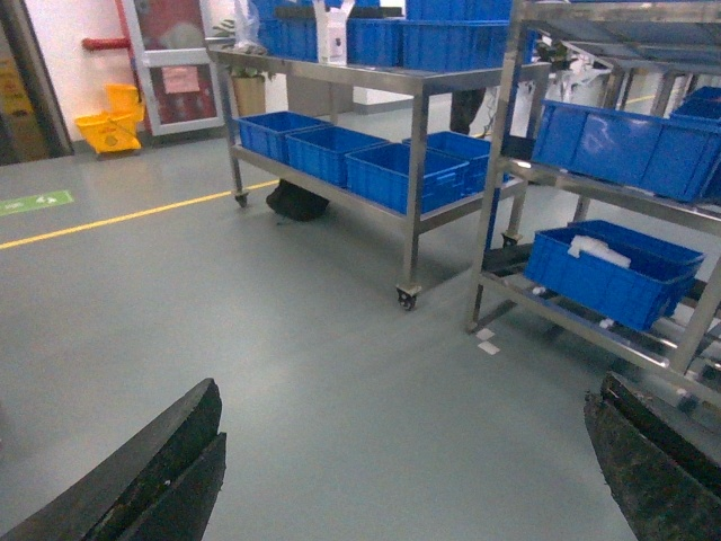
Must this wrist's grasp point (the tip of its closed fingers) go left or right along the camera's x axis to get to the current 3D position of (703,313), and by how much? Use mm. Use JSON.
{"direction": "right", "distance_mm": 787}

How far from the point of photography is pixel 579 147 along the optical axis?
1262mm

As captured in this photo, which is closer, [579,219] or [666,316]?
[666,316]

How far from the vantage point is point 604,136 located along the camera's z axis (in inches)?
47.58

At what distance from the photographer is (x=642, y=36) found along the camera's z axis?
46.28 inches

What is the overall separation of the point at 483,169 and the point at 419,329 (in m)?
0.75

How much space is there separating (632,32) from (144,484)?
143.9 centimetres

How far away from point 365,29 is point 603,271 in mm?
1327

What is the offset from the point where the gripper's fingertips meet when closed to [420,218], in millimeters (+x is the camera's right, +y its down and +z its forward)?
(177, -263, 1611)

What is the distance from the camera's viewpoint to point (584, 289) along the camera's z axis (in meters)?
1.43

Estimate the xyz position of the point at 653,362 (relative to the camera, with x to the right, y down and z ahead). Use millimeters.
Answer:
(758, 215, 1218)

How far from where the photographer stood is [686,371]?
117.6 cm

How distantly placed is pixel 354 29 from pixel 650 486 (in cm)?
211.2

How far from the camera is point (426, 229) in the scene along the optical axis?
1.73 m

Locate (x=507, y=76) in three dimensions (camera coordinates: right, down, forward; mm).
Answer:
(387, -586, 1290)

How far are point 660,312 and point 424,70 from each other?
1.19 m

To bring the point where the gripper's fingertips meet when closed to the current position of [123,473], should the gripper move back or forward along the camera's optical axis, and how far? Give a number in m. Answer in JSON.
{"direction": "back", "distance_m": 0.029}

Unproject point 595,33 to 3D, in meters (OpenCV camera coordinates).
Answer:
(0.611, -0.680, 1.238)

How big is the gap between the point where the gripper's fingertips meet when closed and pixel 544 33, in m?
1.48

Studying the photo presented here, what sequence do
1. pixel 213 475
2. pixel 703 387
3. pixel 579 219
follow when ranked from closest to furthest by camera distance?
pixel 213 475 → pixel 703 387 → pixel 579 219

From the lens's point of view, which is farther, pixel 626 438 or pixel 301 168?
pixel 301 168

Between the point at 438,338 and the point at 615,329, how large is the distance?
0.59 metres

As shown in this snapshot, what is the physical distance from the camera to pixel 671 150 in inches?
43.24

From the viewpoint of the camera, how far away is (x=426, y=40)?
5.605 feet

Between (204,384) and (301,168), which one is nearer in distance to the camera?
(204,384)

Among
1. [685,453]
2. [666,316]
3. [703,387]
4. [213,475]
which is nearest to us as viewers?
[685,453]

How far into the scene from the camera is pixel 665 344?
1.34 m
